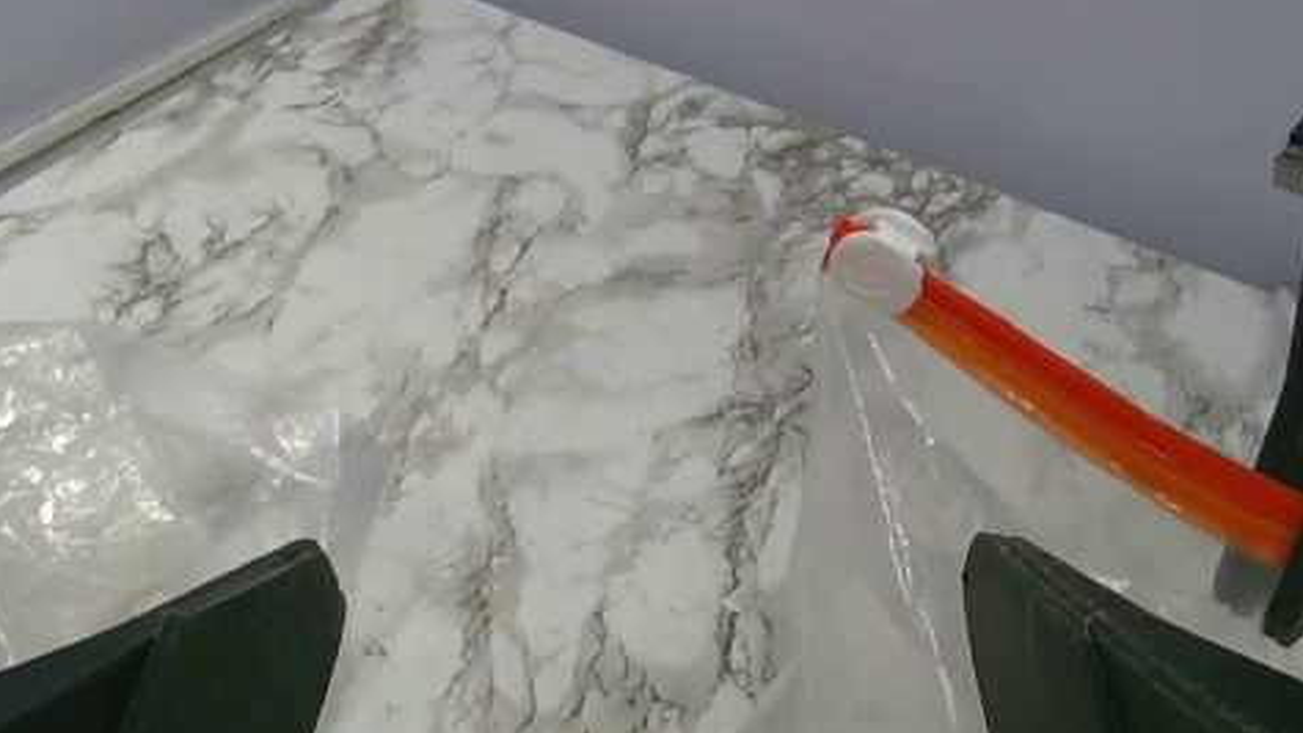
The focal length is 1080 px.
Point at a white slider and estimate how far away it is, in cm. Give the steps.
Location: (877, 263)
Edges: (862, 299), (905, 213)
Size in the image = √((905 − 862)² + (299 − 213)²) = 96 px
Physical size ≈ 1.5 cm
Distance from the camera = focal length × physical size ÷ size in the image = 1080 × 1.5 ÷ 96 = 16.9 cm
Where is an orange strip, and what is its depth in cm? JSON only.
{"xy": [1238, 508], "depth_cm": 17.5}
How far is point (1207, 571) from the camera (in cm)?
19.9
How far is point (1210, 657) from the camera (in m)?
0.098
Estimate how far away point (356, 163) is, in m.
0.573
